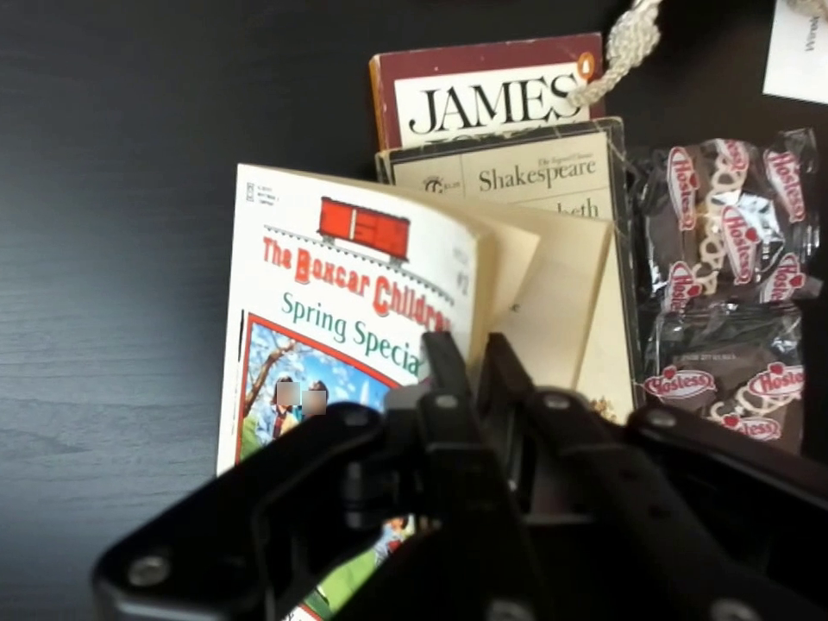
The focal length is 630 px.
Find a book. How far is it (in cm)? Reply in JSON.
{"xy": [454, 91], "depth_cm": 28.0}
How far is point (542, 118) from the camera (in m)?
0.288
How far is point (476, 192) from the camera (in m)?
0.269
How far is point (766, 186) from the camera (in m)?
0.295
